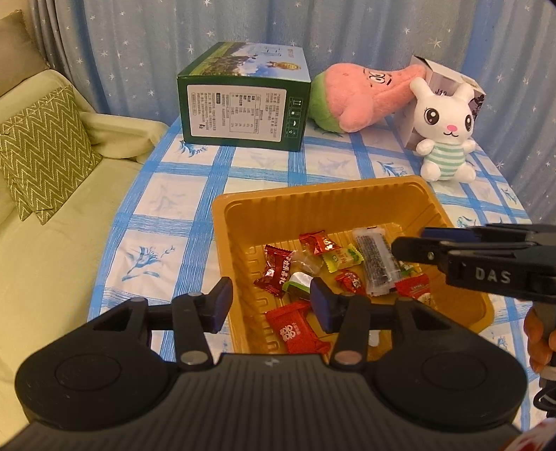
> Quick one: the larger red packet at x=294, y=327 nearer the lens than the orange plastic tray at x=324, y=204?
Options: No | Yes
Yes
> I'd like the distance from the camera to the white bunny plush at x=446, y=134.
Options: 36.1 cm | 63.5 cm
36.1 cm
> What's the distance to the green-yellow sweet at x=340, y=257 from the camera position?
Options: 43.9 cm | 29.0 cm
29.0 cm
> So how far is the green-yellow sweet at x=340, y=257 from the white bunny plush at x=446, y=134?
Options: 46.6 cm | 29.6 cm
29.6 cm
> What's the distance between point x=283, y=134 and the small carton at x=444, y=81?
Options: 32.4 cm | 63.9 cm
32.4 cm
> Could you figure out which of point x=404, y=25 and the green box at x=243, y=105 is farther away?
Options: point x=404, y=25 | the green box at x=243, y=105
point x=404, y=25
